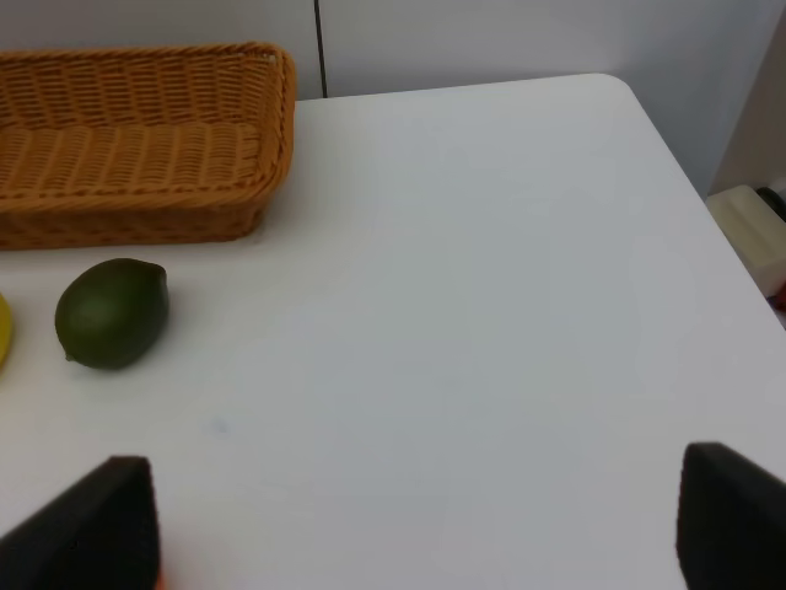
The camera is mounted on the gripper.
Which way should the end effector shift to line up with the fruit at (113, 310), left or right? left
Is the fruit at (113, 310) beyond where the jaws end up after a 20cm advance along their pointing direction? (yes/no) yes
